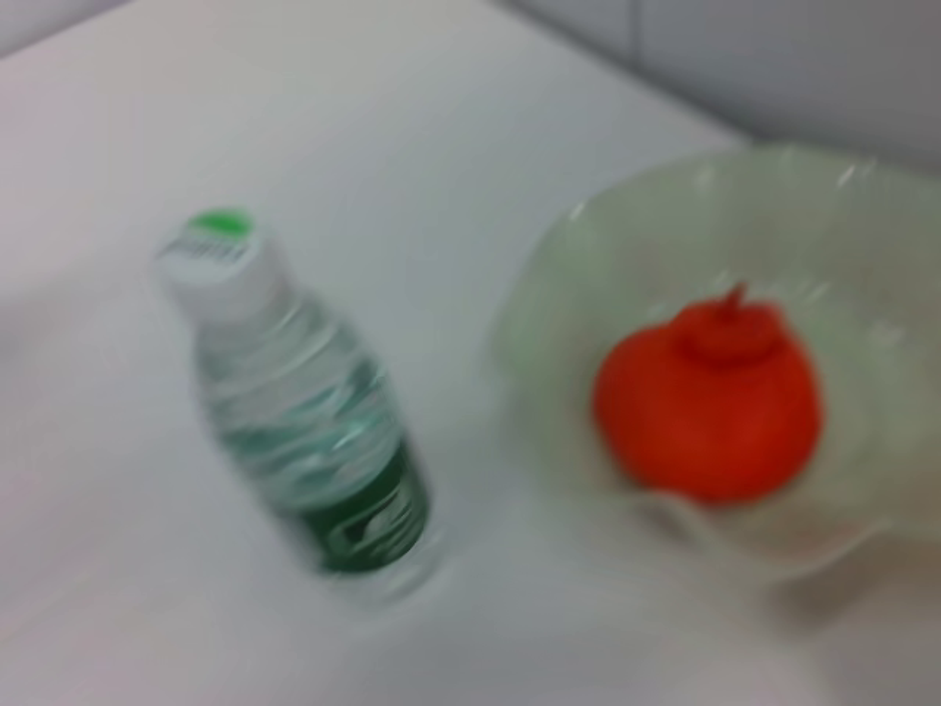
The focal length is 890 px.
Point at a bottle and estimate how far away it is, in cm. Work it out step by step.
Location: (302, 425)
Opposite edges: (228, 458), (371, 351)
Size in the image = √((371 − 228)² + (458 − 351)²) = 179 px
Real size ≈ 5.7 cm
Distance = focal length × real size ÷ size in the image = 890 × 5.7 ÷ 179 = 28.3 cm
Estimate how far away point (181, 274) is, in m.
0.24
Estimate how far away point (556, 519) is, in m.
0.37
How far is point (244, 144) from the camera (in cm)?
58.6
